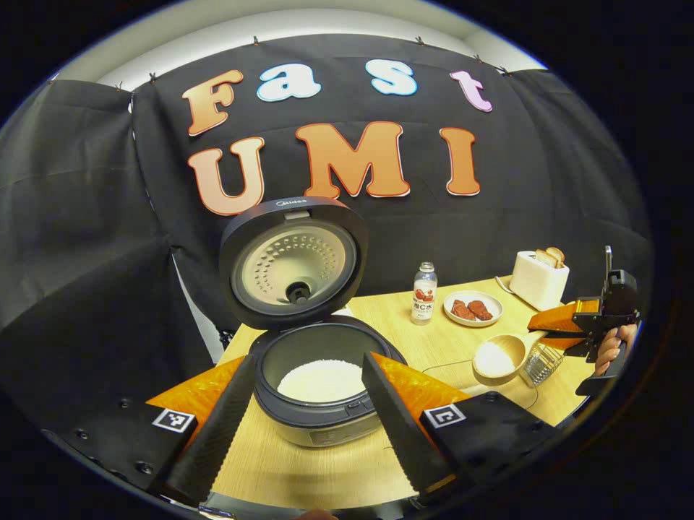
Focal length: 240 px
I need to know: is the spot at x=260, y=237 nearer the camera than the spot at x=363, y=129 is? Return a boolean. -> True
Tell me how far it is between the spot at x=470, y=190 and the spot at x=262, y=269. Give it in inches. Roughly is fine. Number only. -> 30
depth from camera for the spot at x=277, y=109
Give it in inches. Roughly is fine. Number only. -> 24
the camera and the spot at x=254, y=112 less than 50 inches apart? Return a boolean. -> True
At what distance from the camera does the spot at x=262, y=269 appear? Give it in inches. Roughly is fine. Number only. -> 13
